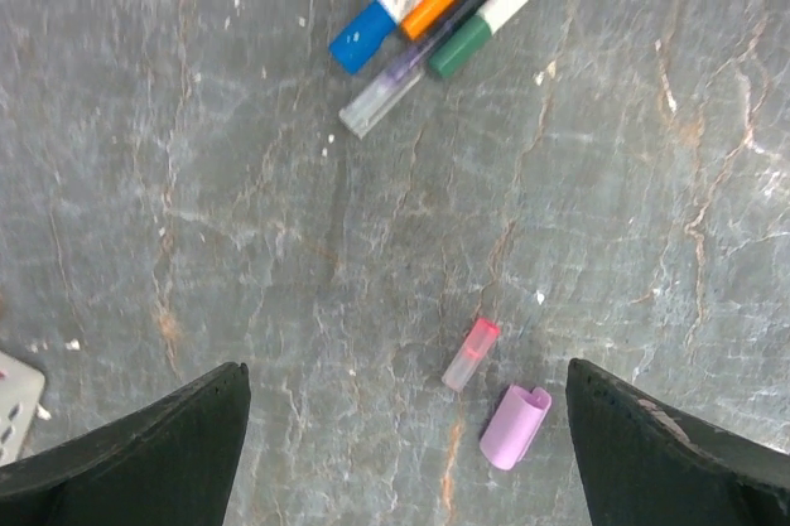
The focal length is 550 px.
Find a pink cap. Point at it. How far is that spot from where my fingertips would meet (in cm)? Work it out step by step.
Where the fingertips would meet: pixel (405, 372), depth ≈ 14.9 cm
Pink cap: pixel (509, 434), depth ≈ 27.7 cm
Forward = object depth − fingertip depth = 27.7 − 14.9 = 12.8 cm
Right of the fingertips ≈ 5.1 cm
Down from the fingertips ≈ 4.8 cm
Distance = √(forward² + right² + down²) = √(12.8² + 5.1² + 4.8²) = 14.6 cm
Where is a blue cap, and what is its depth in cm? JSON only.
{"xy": [353, 47], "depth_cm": 24.1}
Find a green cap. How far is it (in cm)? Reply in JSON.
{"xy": [465, 43], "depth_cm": 24.9}
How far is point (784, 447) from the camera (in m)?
0.289
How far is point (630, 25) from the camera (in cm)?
25.1
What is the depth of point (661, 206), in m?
0.267
